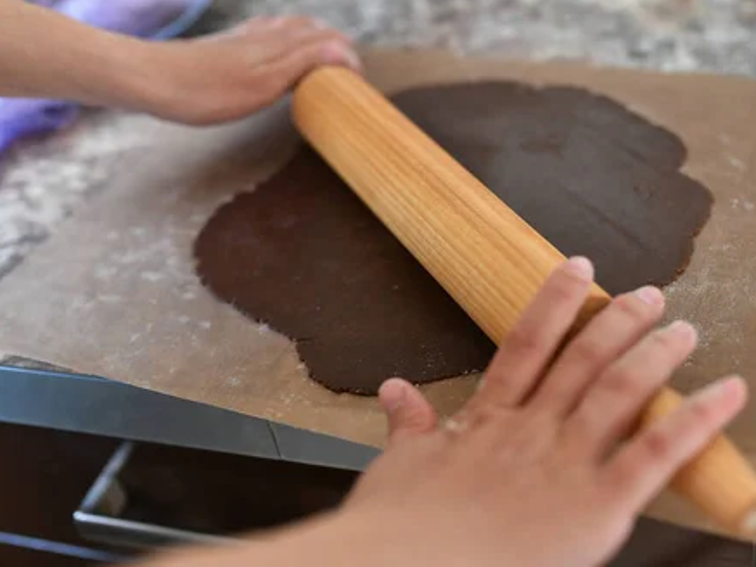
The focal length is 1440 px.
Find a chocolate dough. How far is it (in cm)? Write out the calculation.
Pixel: (390, 293)
Opposite edges: (224, 299), (684, 154)
Apparent size = sqrt((684 - 224)^2 + (299 - 154)^2) = 482 px
Physical size: about 29.2 cm
Depth = focal length * physical size / apparent size = 1440 * 29.2 / 482 = 87.2 cm
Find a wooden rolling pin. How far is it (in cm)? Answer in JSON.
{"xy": [480, 251], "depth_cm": 78.4}
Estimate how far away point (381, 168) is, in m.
0.867
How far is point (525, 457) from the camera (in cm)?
67.3
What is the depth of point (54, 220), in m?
0.933
